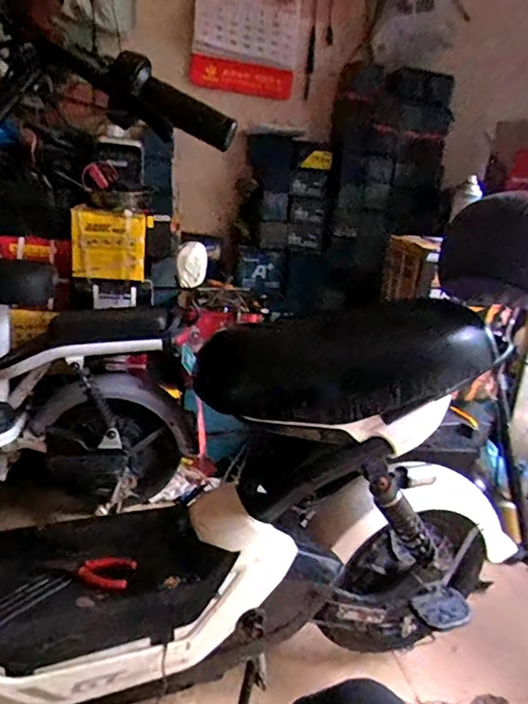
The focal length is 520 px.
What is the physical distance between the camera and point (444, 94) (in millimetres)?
1761

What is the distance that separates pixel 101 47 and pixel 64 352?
0.976 m

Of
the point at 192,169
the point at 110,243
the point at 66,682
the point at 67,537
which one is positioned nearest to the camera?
the point at 66,682

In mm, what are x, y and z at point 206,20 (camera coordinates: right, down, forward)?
(-196, -1132, 1766)

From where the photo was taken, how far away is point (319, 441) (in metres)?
0.819

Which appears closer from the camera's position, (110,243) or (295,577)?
(295,577)

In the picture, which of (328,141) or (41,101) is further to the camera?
(328,141)

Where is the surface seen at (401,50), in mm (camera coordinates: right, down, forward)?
(454, -999, 1712)

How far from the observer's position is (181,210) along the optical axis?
1.966 m

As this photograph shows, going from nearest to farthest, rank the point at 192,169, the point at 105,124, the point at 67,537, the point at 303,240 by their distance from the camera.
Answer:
1. the point at 67,537
2. the point at 105,124
3. the point at 192,169
4. the point at 303,240

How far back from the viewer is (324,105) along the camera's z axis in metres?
2.036

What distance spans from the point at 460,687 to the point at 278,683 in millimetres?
387

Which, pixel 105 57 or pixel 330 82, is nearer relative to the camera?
pixel 105 57

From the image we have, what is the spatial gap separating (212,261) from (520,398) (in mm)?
1183

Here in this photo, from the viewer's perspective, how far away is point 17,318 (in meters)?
1.446

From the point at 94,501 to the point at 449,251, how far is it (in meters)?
1.108

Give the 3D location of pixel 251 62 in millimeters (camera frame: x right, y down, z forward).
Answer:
(-46, -1031, 1840)

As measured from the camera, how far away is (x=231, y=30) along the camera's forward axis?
1.768 metres

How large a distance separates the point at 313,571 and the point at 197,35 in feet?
5.776

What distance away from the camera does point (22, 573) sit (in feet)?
2.507

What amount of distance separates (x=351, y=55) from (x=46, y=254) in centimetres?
124.8

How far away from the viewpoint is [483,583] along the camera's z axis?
1.387 meters

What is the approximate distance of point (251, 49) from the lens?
179.1 centimetres
